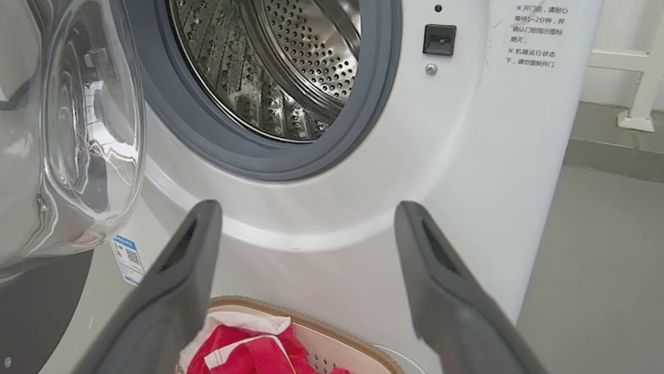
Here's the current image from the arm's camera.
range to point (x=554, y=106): 29.9 cm
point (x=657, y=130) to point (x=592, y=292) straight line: 58.2 cm
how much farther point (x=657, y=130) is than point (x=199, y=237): 100.3 cm
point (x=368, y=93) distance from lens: 37.0 cm
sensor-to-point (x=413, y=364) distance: 48.3 cm
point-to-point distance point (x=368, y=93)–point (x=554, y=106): 13.9 cm
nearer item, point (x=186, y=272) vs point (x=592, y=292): point (x=186, y=272)
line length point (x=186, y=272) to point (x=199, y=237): 1.1 cm
